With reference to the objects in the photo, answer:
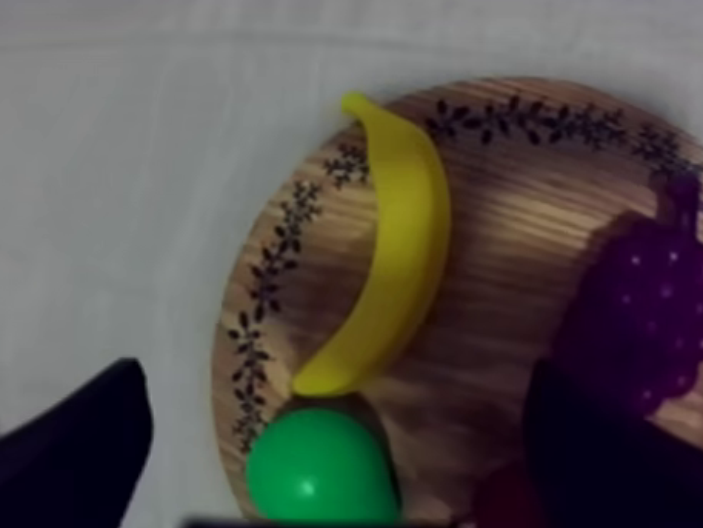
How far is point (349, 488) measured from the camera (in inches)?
10.01

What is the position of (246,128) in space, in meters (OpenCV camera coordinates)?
(-0.059, -0.076, 0.327)

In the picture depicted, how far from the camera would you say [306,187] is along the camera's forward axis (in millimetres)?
304

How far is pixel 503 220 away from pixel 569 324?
65 mm

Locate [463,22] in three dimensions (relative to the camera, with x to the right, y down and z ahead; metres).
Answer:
(0.057, -0.124, 0.287)

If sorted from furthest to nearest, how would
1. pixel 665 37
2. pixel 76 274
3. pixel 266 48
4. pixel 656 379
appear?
pixel 76 274
pixel 266 48
pixel 665 37
pixel 656 379

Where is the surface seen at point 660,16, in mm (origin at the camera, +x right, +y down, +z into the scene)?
(154, -125, 252)

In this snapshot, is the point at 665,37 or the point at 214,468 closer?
the point at 665,37

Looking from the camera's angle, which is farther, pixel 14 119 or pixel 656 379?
pixel 14 119

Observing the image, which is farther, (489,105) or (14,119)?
(14,119)

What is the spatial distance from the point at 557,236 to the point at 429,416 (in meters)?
0.107

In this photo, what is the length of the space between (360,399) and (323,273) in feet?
0.219

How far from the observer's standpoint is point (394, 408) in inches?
11.56

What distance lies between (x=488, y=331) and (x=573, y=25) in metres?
0.159

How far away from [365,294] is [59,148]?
258mm

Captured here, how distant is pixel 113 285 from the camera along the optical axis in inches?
14.09

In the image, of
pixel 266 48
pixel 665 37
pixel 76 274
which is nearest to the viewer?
pixel 665 37

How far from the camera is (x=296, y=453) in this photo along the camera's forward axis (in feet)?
0.842

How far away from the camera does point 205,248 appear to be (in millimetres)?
334

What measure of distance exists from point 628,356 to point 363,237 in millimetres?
140

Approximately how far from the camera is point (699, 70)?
0.246 meters

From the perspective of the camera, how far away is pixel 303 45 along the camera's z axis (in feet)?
1.037

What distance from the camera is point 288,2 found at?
0.320 metres
